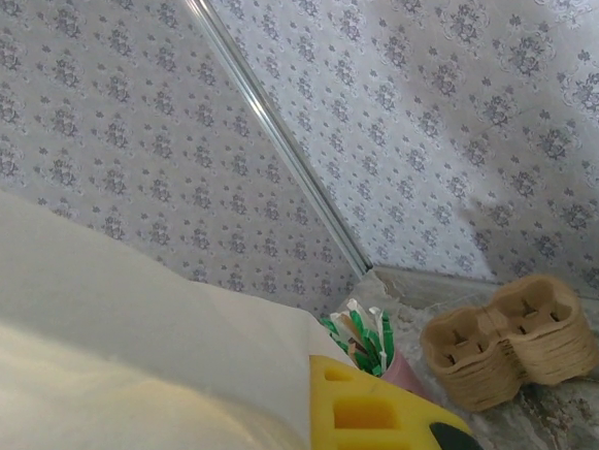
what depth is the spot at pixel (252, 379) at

Maybe 2.5 inches.

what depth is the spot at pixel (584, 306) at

Maybe 26.1 inches.

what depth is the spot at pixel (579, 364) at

Maybe 21.1 inches.

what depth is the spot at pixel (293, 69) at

Maybe 31.1 inches.

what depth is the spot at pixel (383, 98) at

Maybe 27.3 inches.

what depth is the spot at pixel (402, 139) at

Maybe 28.6 inches.

